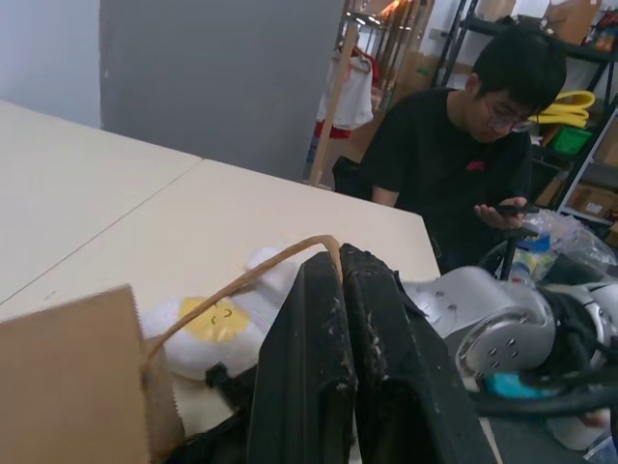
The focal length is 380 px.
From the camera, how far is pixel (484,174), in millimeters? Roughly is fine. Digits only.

950

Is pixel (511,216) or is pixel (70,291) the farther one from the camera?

pixel (511,216)

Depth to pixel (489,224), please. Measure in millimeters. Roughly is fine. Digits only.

971

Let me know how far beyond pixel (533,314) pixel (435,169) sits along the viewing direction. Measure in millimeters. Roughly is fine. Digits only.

725

